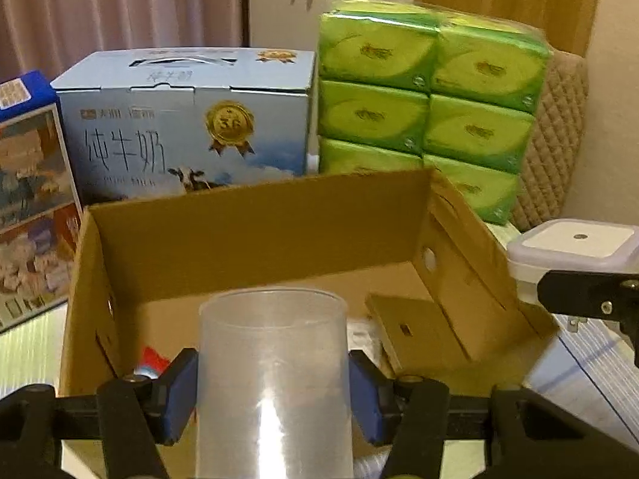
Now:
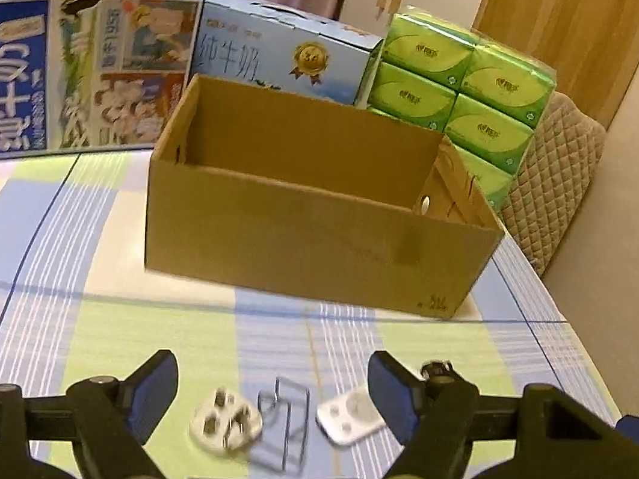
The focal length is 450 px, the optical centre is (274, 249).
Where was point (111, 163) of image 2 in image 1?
[35, 334]
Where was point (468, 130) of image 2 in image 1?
[454, 136]
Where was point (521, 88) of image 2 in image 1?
[509, 68]
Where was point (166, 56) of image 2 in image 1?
[42, 193]
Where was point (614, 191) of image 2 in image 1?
[610, 124]
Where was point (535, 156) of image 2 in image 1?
hidden
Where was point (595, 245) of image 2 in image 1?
[604, 188]
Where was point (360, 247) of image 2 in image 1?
hidden
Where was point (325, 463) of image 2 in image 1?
out of view
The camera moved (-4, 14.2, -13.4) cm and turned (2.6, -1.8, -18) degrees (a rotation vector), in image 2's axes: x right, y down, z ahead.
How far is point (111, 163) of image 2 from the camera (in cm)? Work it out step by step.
In image 1: (35, 334)
Lens distortion: too large to triangulate
Depth: about 54.9 cm
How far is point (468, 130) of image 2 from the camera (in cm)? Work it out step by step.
In image 1: (454, 136)
Lens distortion: too large to triangulate
Depth: about 61.4 cm
